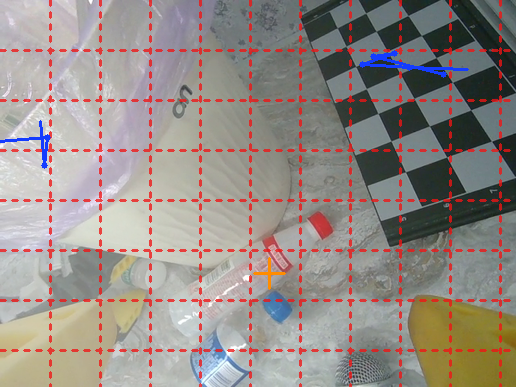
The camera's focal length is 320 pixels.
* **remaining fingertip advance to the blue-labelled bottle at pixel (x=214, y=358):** 143 mm
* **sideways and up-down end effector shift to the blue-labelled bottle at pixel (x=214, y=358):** Left: 45 mm and down: 210 mm
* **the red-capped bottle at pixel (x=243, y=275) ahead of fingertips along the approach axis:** 204 mm
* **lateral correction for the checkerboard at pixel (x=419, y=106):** Right
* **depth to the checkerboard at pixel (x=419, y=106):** 337 mm
